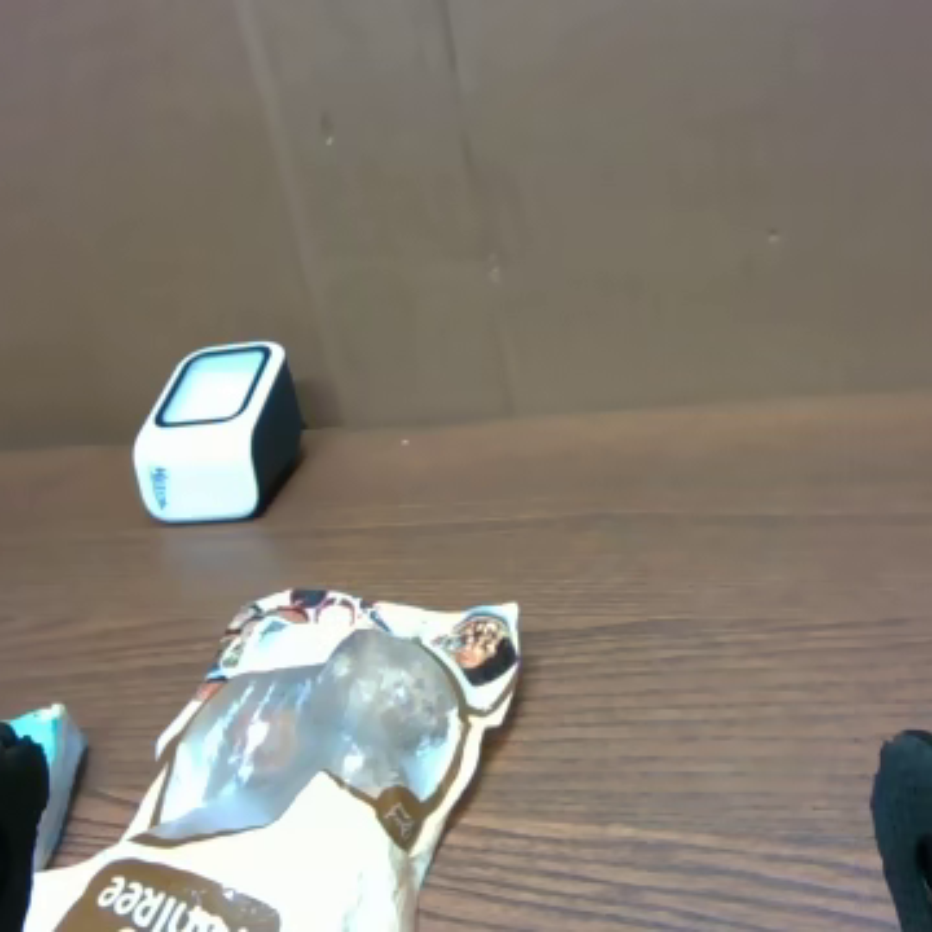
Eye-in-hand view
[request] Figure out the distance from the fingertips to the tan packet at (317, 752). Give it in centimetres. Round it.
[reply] 25
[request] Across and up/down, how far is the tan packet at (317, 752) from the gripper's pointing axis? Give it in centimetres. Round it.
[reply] left by 6, down by 16
